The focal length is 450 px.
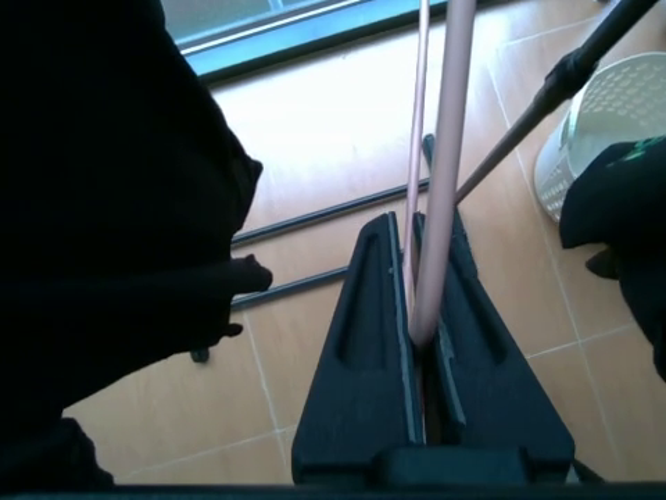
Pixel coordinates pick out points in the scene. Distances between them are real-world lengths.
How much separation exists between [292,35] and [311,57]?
0.243ft

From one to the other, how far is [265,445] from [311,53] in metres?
1.06

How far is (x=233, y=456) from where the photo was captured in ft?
4.01

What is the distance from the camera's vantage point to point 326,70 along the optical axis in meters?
1.24

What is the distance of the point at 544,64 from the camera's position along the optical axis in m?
1.18

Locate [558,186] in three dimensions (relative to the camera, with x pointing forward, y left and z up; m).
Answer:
(0.965, -0.500, 0.140)

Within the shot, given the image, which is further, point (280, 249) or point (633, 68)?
point (280, 249)

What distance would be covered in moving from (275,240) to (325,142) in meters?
0.30

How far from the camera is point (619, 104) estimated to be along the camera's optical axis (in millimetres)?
1076

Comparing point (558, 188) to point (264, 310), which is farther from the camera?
point (264, 310)

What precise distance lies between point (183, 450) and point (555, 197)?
1.15m

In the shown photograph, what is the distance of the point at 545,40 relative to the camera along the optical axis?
1.18m

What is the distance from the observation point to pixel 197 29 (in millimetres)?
1222

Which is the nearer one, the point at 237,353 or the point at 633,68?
the point at 633,68

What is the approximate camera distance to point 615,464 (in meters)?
1.10

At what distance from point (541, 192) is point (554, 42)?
44.2cm

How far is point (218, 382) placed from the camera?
4.083 feet

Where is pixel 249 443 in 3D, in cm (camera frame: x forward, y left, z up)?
(122.2, 22.2, -51.7)

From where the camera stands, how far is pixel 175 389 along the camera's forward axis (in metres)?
1.26

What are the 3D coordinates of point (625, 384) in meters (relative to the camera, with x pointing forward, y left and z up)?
(1.110, -0.760, -0.350)

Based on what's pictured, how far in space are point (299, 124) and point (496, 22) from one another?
0.60 meters
